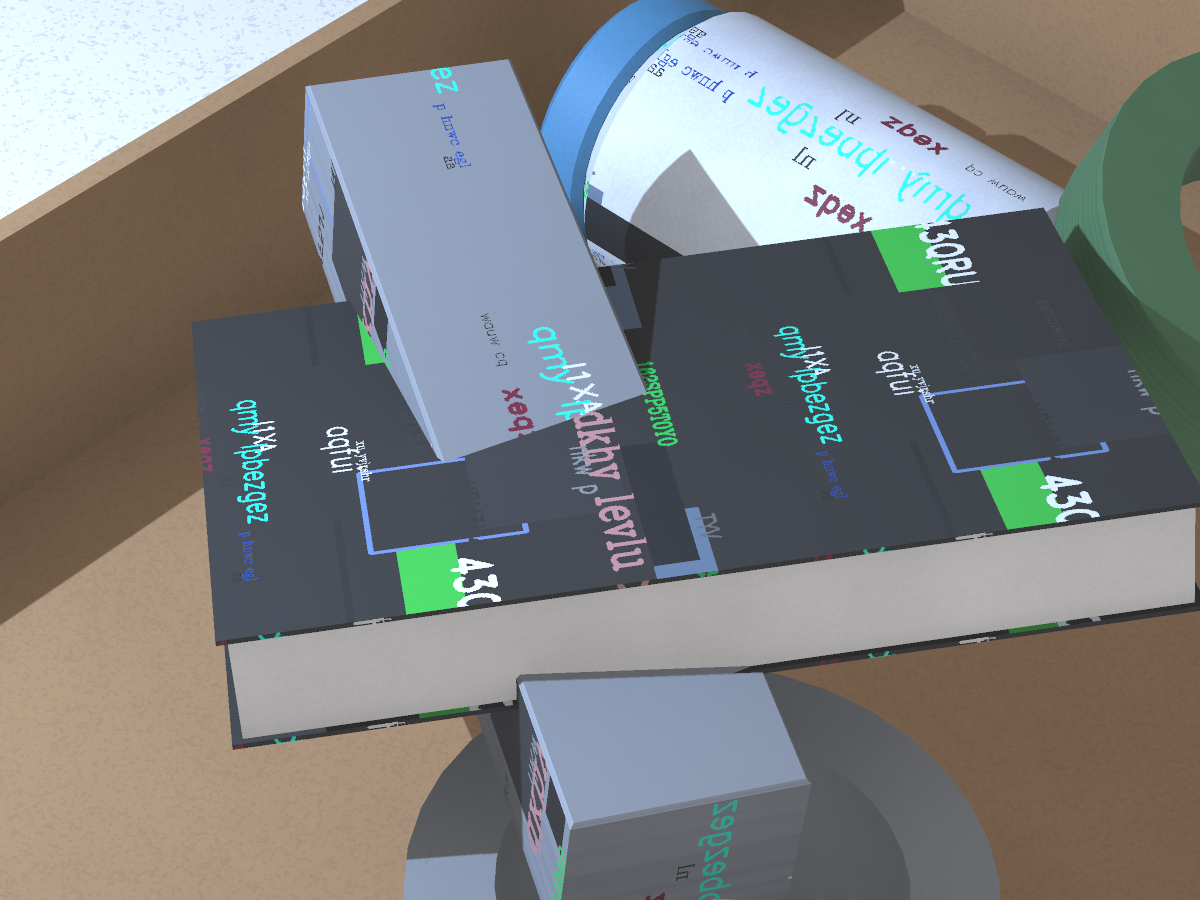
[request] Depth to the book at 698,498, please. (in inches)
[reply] 25.2 in.
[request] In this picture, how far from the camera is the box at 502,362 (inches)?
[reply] 26.7 in.
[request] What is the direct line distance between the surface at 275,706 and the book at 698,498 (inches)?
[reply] 3.4 in.
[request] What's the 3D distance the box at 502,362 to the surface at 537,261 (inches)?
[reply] 1.1 in.
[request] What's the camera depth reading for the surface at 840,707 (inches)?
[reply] 26.4 in.
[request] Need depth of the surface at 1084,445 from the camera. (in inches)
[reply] 25.4 in.
